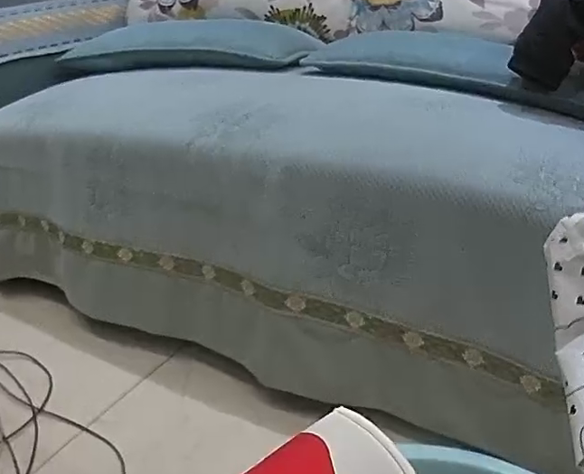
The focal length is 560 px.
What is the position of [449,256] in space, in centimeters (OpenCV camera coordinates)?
(18.2, 1.9, 62.9)

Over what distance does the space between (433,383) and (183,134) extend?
491mm

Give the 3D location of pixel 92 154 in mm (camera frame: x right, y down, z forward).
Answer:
(-319, -144, 864)

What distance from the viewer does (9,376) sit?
35.81 inches

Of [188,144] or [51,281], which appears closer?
[188,144]

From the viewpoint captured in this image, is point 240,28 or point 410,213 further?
point 240,28

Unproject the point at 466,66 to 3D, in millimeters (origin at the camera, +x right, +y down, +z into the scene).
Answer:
(296, -306, 901)

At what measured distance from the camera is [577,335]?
0.615ft

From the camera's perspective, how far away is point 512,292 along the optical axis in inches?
23.73

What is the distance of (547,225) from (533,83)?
0.38 meters

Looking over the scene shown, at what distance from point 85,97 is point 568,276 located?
101.7cm

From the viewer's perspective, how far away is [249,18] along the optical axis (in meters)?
1.27

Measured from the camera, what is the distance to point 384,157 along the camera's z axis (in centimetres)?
65.9

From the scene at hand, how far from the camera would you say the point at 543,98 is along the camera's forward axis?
82.2 cm

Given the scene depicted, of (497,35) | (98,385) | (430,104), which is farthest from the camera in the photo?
(497,35)

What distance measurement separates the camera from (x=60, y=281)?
3.431ft

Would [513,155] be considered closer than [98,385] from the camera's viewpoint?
Yes

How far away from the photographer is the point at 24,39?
4.049 feet

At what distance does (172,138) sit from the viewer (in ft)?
2.59

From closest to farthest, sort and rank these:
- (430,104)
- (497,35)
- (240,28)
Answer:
1. (430,104)
2. (497,35)
3. (240,28)

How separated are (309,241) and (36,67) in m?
0.96

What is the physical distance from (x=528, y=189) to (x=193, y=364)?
0.63 meters

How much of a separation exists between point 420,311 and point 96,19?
1258mm
